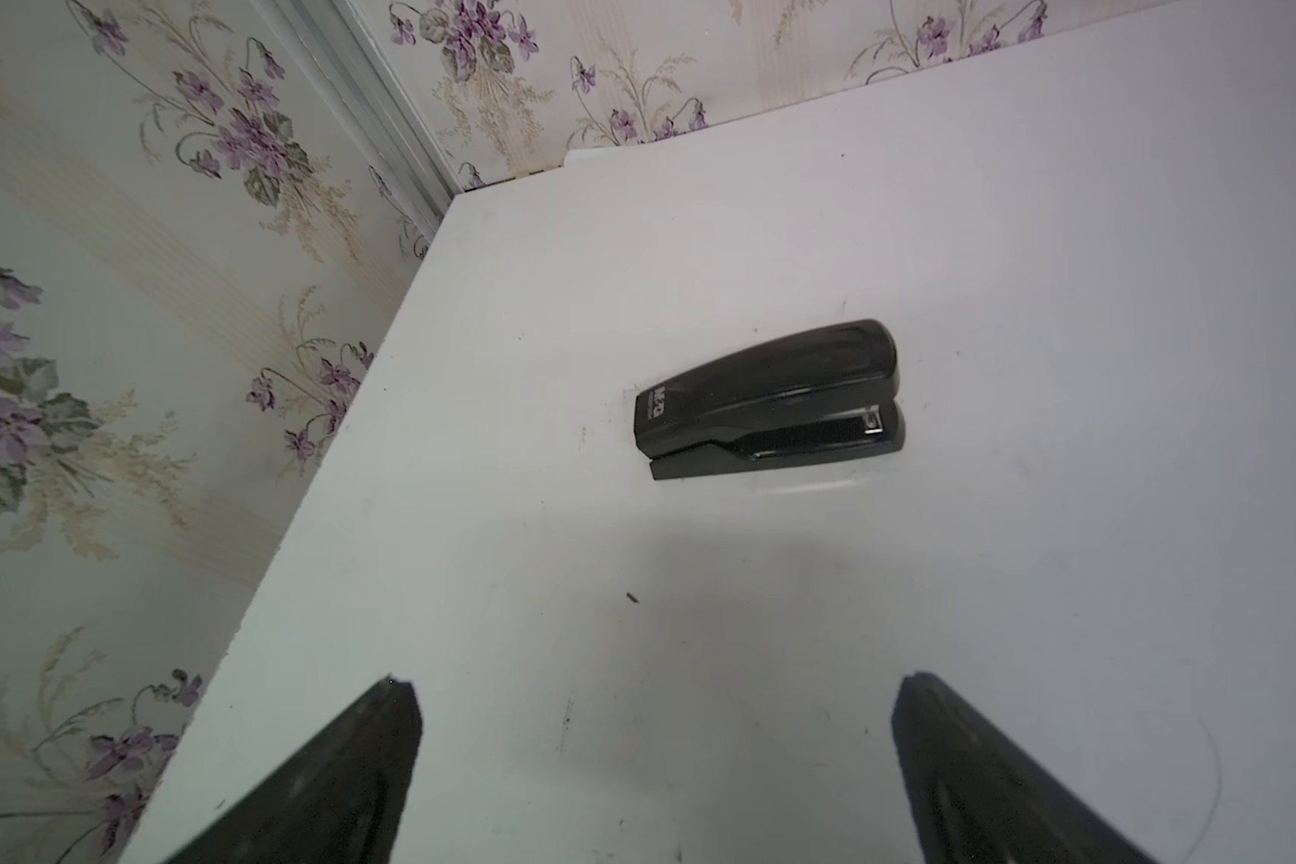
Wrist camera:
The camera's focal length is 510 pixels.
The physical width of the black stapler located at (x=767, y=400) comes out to 4.7 centimetres.
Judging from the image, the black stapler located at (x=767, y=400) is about 10.0 centimetres long.
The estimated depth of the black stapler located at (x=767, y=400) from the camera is 18.5 centimetres.
